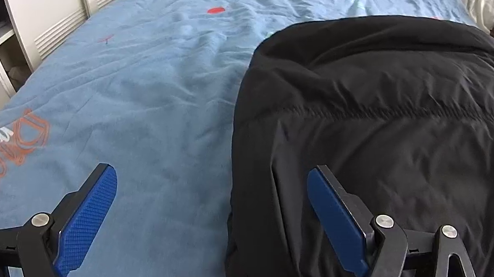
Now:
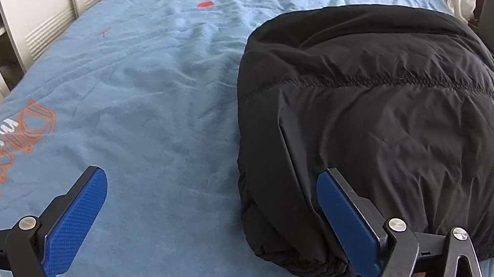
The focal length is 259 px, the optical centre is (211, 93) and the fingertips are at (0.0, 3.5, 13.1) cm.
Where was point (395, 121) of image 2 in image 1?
[413, 166]
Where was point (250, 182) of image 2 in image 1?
[237, 228]
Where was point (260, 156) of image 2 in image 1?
[250, 199]
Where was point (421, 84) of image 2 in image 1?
[448, 116]
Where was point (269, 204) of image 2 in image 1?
[254, 256]
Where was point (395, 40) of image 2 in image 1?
[420, 60]
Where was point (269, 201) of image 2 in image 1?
[255, 254]
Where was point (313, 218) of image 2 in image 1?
out of view
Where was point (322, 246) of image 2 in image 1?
out of view
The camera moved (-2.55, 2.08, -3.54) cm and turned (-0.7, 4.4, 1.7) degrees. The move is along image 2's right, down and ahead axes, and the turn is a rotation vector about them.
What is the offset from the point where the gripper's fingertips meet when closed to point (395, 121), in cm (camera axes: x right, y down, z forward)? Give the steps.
Match in image 1: (413, 166)
Lens distortion: too large to triangulate
Depth ≈ 18.1 cm
Right of the camera ≈ 15.8 cm
Down from the camera ≈ 2.4 cm
Offset = (right, down, depth) - fingertips = (15.8, 2.4, 18.1) - (0.0, 3.5, 13.1) = (15.8, -1.1, 5.0) cm
Between the fingers? no
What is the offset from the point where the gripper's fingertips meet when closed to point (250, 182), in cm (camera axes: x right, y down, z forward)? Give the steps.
Match in image 1: (237, 228)
Lens distortion: too large to triangulate
Depth ≈ 21.1 cm
Right of the camera ≈ 3.4 cm
Down from the camera ≈ 7.7 cm
Offset = (right, down, depth) - fingertips = (3.4, 7.7, 21.1) - (0.0, 3.5, 13.1) = (3.4, 4.2, 8.0) cm
Between the fingers? no
